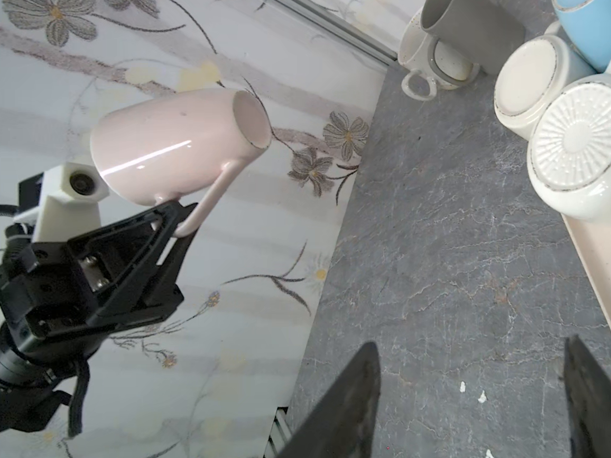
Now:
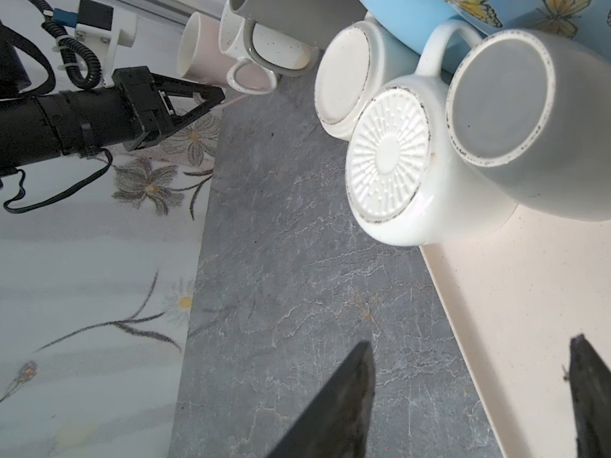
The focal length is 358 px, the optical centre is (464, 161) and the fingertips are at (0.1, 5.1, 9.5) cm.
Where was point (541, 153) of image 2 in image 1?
out of view
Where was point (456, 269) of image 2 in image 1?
[607, 263]
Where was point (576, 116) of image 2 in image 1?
out of view
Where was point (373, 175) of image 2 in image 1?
[560, 153]
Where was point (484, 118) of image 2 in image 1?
out of view
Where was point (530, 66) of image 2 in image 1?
out of view
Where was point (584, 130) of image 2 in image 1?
out of view
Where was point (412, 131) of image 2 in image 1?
[605, 117]
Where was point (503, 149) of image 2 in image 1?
out of view
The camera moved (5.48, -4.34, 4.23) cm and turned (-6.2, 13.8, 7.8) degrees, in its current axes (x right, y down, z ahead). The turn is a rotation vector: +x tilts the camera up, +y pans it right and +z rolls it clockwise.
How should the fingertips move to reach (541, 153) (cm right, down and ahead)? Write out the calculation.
Match in image 1: out of view, so can't triangulate
Depth: about 12.8 cm
Right of the camera = (x - centre x) * depth / focal length = (541 - 464) * 12.8 / 358 = 2.8 cm
Down from the camera = (y - centre y) * depth / focal length = (153 - 161) * 12.8 / 358 = -0.3 cm
Offset = (right, down, depth) - fingertips = (2.8, -0.3, 12.8) - (0.1, 5.1, 9.5) = (2.7, -5.4, 3.3) cm
Between the fingers? no
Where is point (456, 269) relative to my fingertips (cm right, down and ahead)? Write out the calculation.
Match in image 1: (607, 263)
Lens distortion: small
Corrected for the turn = (607, 263) rotated by (6.2, -13.8, -7.8) degrees = (521, 204)
Parallax in x = 521 - 456 = 65 px
Pixels from centre = 521 - 464 = 57 px
Depth = (focal length * move right - pixels from centre * move ahead) / parallax = (358 * 5.48 - 57 * 4.23) / 65 = (1961.84 - 241.11) / 65 = 1720.73 / 65 = 26.5 cm
Right of the camera: about -0.6 cm
Down from the camera: about 7.5 cm
Offset = (right, down, depth) - fingertips = (-0.6, 7.5, 26.5) - (0.1, 5.1, 9.5) = (-0.7, 2.4, 17.0) cm
Between the fingers? no
